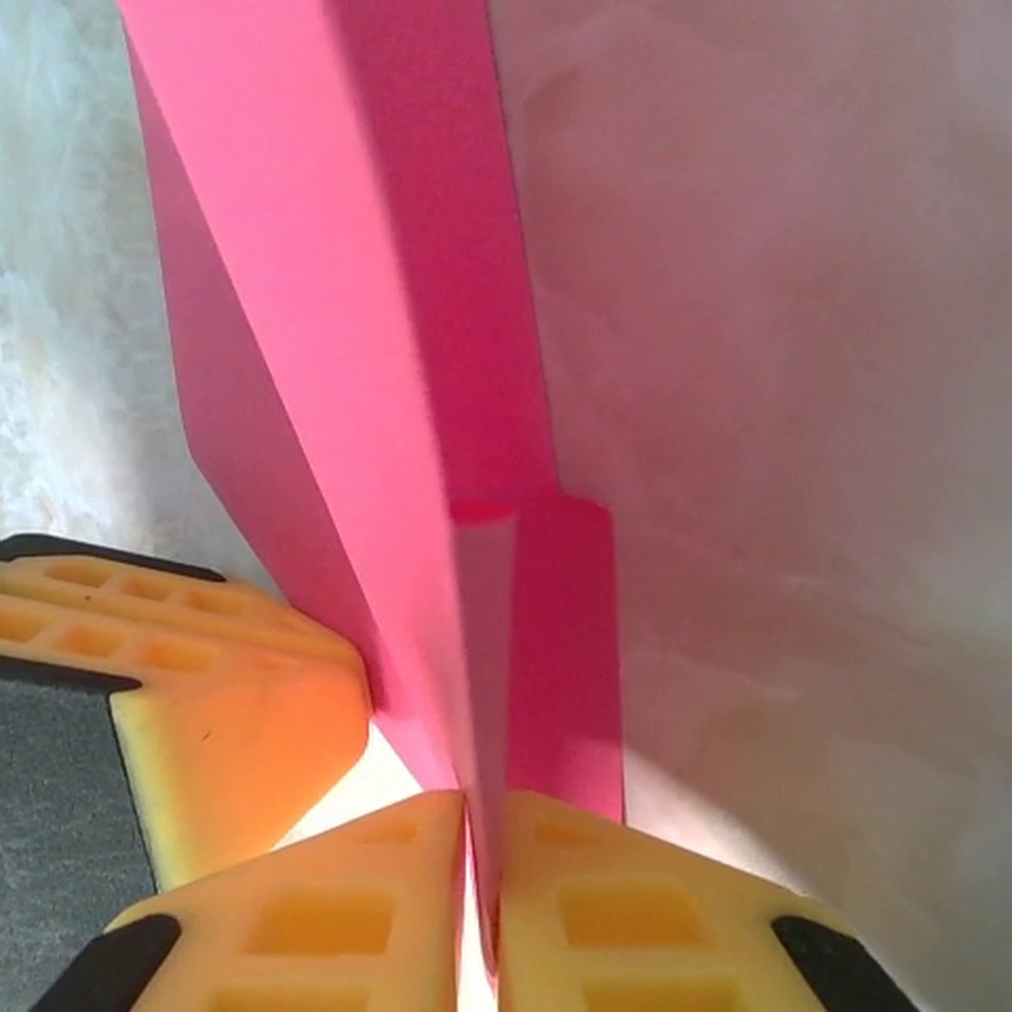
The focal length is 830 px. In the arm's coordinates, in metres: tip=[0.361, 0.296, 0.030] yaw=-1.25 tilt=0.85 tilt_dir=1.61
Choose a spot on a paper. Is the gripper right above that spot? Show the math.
Paper: at (372, 359)
Spot straight below the gripper: (565, 780)
Gap right in the image ≈ -0.023 m
Gap up in the image ≈ 0.051 m
Image right, in the arm's axes = (cos(yaw), sin(yaw)) = (cos(-1.25), sin(-1.25)) = (0.315, -0.949)
Image up, in the arm's axes = (-sin(yaw), cos(yaw)) = (0.949, 0.315)
Move = gap right · image right + gap up · image up = -0.023 · (0.315, -0.949) + 0.051 · (0.949, 0.315) = (0.041, 0.038) m
Goal = tip + move = (0.361, 0.296) + (0.041, 0.038) = (0.402, 0.334) m
Length of the move = √(0.041² + 0.038²) = 0.056 m
Lined up (within 0.02 m)? 0.056 ≥ 0.02, so no
